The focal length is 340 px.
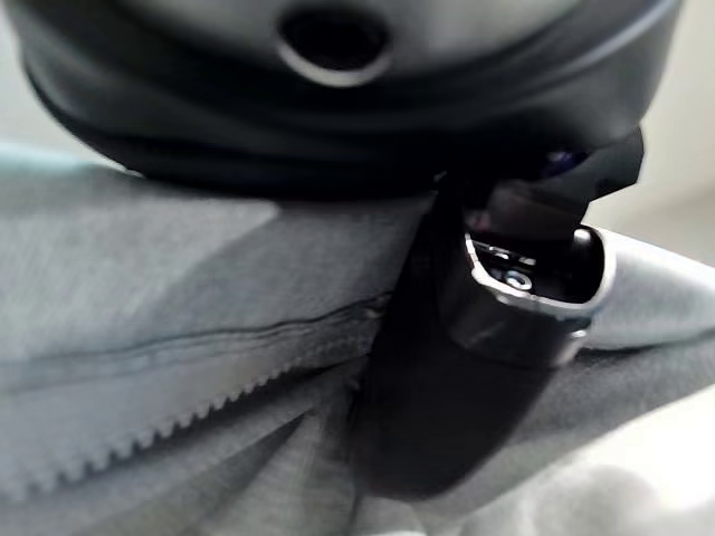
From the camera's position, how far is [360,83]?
0.051 m

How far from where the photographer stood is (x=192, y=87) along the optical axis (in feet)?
0.159

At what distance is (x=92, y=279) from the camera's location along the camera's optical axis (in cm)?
6.1

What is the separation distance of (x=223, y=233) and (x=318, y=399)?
4.5 centimetres

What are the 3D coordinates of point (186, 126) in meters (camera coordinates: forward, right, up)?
(0.054, -0.030, 0.025)

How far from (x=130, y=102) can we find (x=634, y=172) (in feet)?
0.291

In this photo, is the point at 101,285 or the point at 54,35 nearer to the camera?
the point at 54,35

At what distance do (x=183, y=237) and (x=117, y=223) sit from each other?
0.43 inches

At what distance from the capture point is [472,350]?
6.5 cm

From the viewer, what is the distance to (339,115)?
5.4 cm

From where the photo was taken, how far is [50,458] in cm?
6.2

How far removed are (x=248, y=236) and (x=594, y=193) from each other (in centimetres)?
6.8

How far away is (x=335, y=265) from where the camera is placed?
0.074 meters

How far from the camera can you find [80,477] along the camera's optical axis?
65mm

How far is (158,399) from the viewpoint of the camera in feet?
0.229

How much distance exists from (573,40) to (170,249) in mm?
73

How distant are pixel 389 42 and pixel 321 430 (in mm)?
84

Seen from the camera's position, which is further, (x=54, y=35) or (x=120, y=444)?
(x=120, y=444)

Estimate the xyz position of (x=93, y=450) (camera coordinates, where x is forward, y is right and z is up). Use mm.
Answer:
(65, -55, -33)

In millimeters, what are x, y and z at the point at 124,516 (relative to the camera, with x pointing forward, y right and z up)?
(78, -58, -54)
